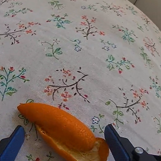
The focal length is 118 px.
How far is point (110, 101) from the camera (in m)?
0.141
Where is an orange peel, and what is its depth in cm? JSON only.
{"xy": [65, 134], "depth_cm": 10.3}
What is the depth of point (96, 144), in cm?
10.9
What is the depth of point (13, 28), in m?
0.154
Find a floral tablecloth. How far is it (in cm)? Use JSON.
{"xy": [67, 46], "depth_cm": 15.5}
